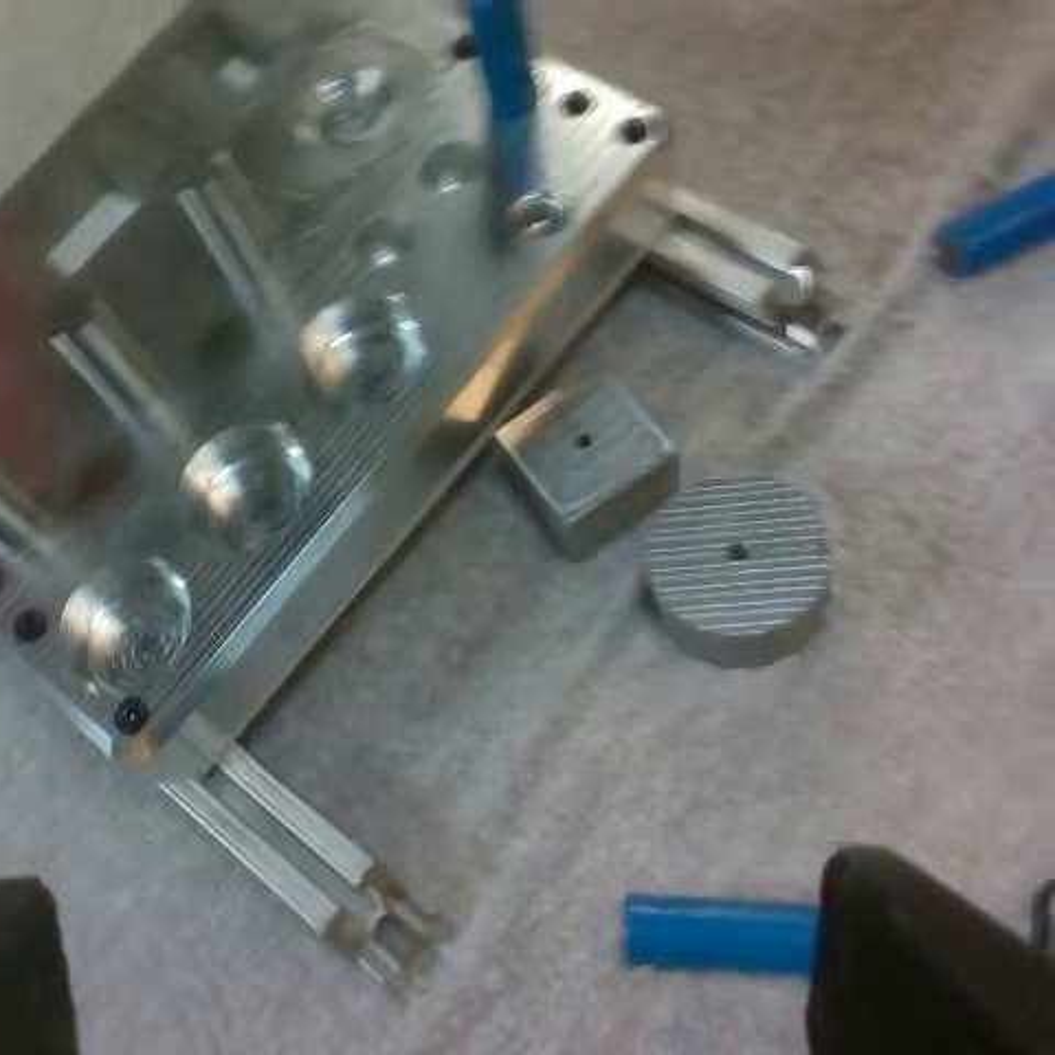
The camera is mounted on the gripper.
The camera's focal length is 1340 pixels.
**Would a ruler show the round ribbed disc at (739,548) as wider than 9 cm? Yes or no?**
no

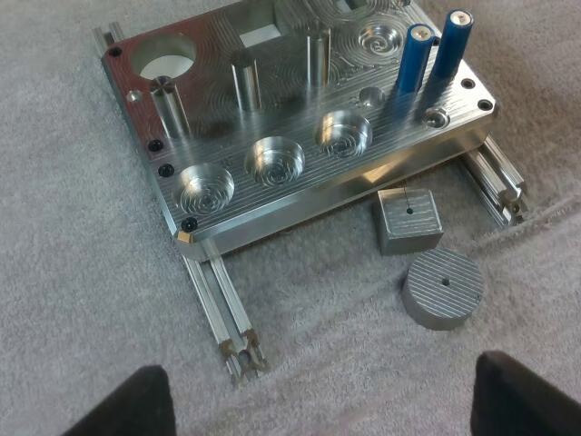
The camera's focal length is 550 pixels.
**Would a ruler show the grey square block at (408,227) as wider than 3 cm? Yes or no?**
yes

